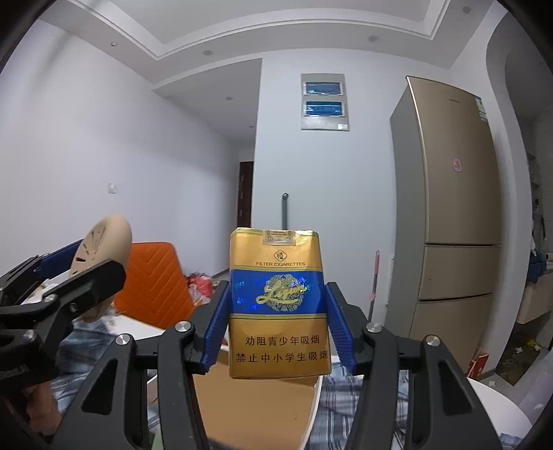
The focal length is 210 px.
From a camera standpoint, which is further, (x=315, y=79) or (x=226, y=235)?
(x=226, y=235)

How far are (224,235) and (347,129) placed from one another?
2.99m

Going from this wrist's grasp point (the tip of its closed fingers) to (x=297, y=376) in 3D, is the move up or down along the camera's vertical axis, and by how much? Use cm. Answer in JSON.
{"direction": "down", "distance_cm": 3.7}

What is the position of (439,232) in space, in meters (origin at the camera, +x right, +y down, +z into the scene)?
(0.697, 0.005, 0.710)

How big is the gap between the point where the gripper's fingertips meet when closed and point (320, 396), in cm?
29.1

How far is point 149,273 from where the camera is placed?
82.8 cm

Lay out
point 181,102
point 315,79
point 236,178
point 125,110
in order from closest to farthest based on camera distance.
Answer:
point 315,79 < point 125,110 < point 181,102 < point 236,178

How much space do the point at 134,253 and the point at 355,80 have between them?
1778 mm

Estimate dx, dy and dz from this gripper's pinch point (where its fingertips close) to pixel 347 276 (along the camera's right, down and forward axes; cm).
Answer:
(46.2, 25.5, 116.0)

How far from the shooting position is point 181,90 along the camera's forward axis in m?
1.80

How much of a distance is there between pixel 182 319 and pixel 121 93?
78.77 inches

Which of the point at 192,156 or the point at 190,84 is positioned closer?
the point at 190,84

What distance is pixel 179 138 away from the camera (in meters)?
2.30

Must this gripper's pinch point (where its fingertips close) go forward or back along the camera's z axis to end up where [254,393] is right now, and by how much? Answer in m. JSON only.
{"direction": "forward", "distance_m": 0.153}

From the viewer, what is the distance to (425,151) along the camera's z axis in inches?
27.74

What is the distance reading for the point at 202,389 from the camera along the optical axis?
0.27 m

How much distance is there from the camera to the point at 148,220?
196.1cm

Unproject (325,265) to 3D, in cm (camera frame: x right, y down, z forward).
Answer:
(32.0, 21.9, 132.1)

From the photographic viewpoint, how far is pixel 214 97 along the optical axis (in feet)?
6.83

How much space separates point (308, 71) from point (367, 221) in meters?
1.21

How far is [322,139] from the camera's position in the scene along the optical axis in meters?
1.29

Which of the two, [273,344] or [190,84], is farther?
[190,84]

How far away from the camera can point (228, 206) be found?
3.90 meters

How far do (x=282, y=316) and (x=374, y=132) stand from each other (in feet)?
4.81

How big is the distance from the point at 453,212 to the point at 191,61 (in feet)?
7.49

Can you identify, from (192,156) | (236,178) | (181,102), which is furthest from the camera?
(236,178)

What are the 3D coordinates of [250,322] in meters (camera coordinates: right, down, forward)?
(-0.013, 0.046, 0.100)
